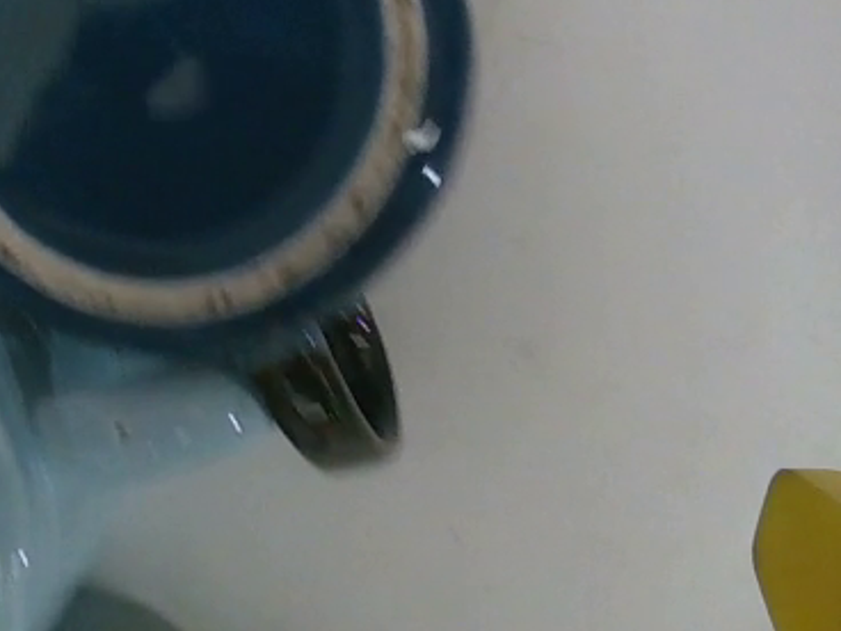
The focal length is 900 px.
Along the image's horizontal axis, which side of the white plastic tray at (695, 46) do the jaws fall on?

left

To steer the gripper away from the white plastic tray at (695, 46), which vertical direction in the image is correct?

down

